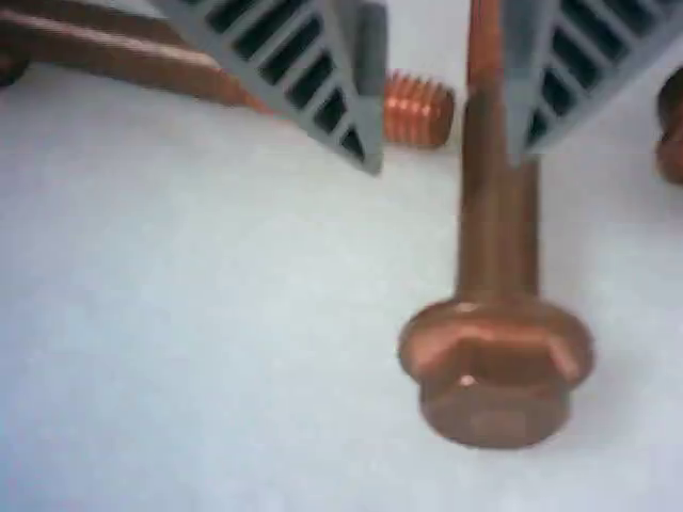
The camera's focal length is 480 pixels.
- What distance separates the spot at pixel <457, 132> from the camera? Answer in mm.
- 150 millimetres
- Could you tell me how far apart the spot at pixel <457, 132> and the spot at pixel <433, 108> really are? Answer in mm.
- 28 millimetres
- Checking: how far is the spot at pixel <433, 108> from my camera right now? Answer in mm.
- 125 millimetres
